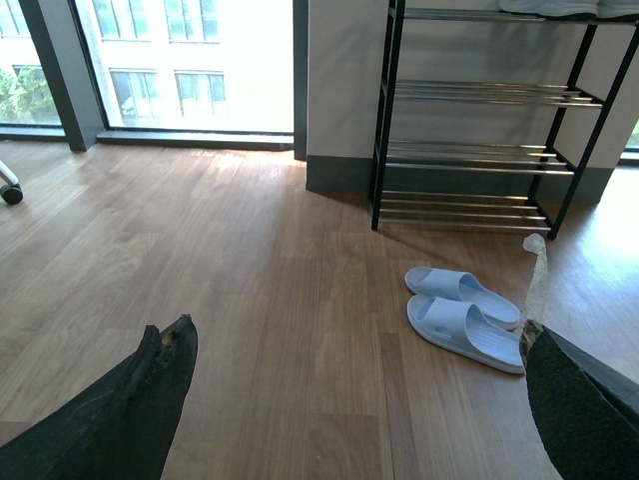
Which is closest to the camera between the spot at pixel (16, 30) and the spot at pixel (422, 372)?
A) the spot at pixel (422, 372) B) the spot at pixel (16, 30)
A) the spot at pixel (422, 372)
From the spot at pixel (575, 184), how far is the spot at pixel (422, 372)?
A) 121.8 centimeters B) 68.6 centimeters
B) 68.6 centimeters
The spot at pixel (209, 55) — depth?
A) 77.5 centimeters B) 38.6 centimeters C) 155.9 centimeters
C) 155.9 centimeters
